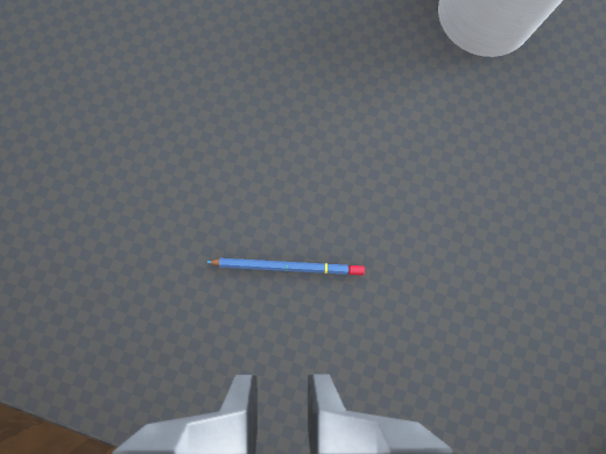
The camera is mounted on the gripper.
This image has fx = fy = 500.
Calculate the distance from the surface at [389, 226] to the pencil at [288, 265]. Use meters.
0.085
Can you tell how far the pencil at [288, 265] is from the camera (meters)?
0.373
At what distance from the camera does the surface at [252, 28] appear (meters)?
0.413
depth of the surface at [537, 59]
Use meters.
0.424
